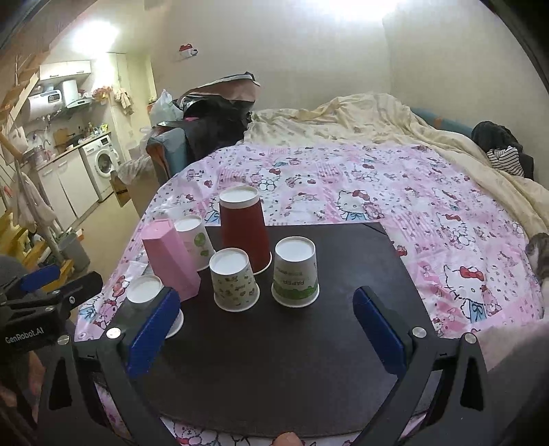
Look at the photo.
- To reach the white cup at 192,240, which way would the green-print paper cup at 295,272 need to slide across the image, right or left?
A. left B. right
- A.
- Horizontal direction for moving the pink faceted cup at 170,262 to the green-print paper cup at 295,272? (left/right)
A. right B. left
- A.
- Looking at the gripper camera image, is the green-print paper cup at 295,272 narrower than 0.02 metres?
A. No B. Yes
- A.
